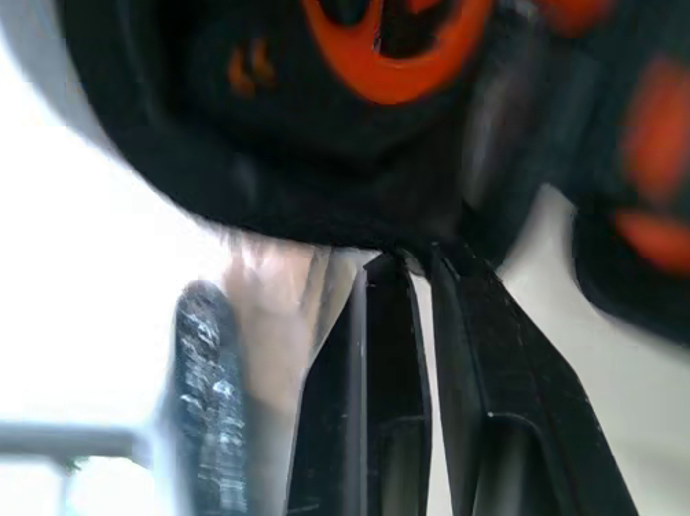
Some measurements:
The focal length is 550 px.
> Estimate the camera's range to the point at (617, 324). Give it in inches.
5.2 in.
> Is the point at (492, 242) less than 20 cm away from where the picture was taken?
Yes.
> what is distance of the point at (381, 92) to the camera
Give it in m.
0.088 m.
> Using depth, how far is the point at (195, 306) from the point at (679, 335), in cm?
28.2 cm.
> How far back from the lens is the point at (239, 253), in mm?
333 mm.
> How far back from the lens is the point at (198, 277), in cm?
39.2 cm.
